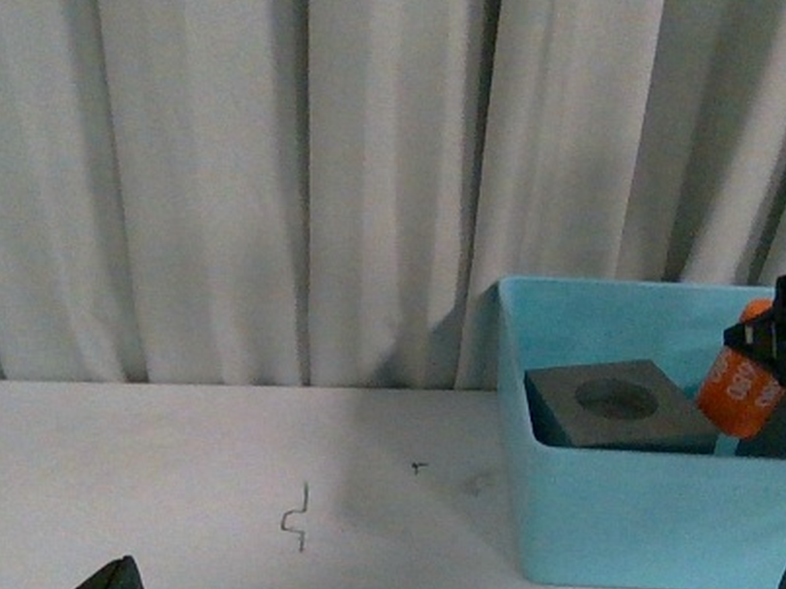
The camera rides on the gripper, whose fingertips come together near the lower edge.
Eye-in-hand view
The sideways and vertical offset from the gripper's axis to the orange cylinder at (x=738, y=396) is 0.212 meters right and 0.160 meters down.
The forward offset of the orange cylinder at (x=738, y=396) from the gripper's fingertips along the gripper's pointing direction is 0.328 meters.
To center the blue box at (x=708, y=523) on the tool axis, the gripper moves 0.173 meters right and 0.195 meters down.
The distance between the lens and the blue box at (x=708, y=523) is 0.417 meters.
